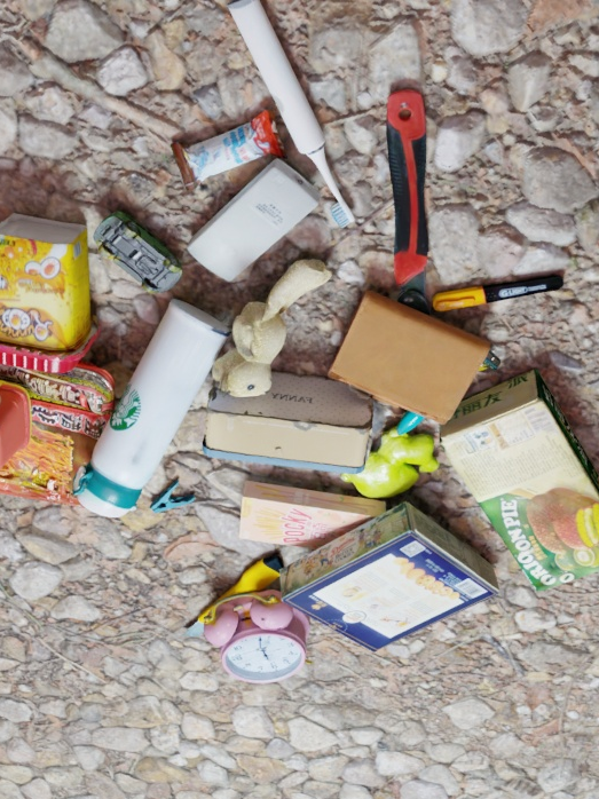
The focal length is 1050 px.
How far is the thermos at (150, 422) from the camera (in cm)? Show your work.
Edges: (202, 312), (95, 514)
True size across the view: about 22.7 cm
Size in the image = sqrt((202 - 95)^2 + (514 - 312)^2) = 229 px
Distance = focal length * true size / size in the image = 1050 * 22.7 / 229 = 104.1 cm
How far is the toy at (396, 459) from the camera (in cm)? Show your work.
Edges: (356, 489), (431, 435)
True size across the view: about 10.0 cm
Size in the image = sqrt((431 - 356)^2 + (489 - 435)^2) = 92 px
Distance = focal length * true size / size in the image = 1050 * 10.0 / 92 = 114.1 cm
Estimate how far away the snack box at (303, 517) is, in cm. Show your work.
Edges: (242, 488), (385, 510)
True size across the view: about 16.1 cm
Size in the image = sqrt((385 - 242)^2 + (510 - 488)^2) = 145 px
Distance = focal length * true size / size in the image = 1050 * 16.1 / 145 = 116.6 cm
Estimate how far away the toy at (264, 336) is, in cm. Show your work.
Edges: (306, 258), (230, 395)
True size across the view: about 15.0 cm
Size in the image = sqrt((306 - 230)^2 + (395 - 258)^2) = 157 px
Distance = focal length * true size / size in the image = 1050 * 15.0 / 157 = 100.3 cm
